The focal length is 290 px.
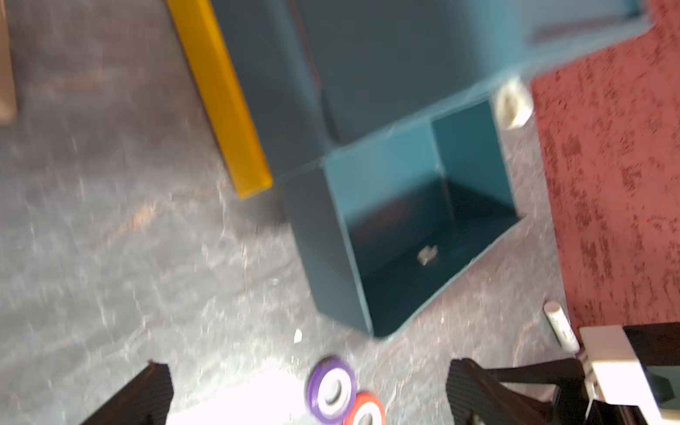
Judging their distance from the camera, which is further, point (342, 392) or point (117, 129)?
point (342, 392)

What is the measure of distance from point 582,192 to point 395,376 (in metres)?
0.576

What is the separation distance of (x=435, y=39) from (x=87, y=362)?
0.265m

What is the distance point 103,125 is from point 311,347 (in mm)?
252

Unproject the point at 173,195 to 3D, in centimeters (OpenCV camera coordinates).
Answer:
(-13.6, -1.3, 22.6)

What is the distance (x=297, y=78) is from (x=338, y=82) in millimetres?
27

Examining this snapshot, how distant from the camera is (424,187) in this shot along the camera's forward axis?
28.7 cm

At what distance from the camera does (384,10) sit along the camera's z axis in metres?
0.097

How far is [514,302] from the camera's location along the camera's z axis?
0.524m

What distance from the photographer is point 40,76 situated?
0.181 meters

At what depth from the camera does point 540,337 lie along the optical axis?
565 mm

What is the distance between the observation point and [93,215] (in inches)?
7.58

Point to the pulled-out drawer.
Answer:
[428,230]

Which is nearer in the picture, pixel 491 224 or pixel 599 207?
pixel 491 224

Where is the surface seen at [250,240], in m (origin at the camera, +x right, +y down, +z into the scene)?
(-0.083, 0.024, 0.261)

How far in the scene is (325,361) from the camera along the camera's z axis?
0.295 metres

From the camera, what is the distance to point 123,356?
196 mm

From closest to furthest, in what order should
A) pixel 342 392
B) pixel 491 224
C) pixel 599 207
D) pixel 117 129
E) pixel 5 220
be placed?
pixel 5 220, pixel 117 129, pixel 491 224, pixel 342 392, pixel 599 207
